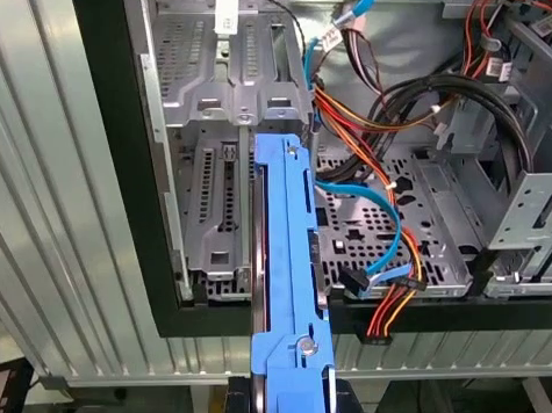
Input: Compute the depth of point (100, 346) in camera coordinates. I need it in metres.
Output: Looking through the camera, point (100, 346) is about 0.652 m away.
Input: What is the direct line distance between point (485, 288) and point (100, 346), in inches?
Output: Measured in 3D, the distance from point (485, 288) to point (100, 346) is 21.3 in.
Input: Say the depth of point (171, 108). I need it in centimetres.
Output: From the lens, point (171, 108) is about 23.2 cm away.
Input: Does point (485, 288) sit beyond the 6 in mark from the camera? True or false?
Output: true
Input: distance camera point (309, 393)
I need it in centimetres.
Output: Seen from the camera, point (309, 393) lies at a depth of 12.8 cm.
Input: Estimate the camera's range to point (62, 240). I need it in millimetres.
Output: The distance from the camera to point (62, 240) is 501 mm.
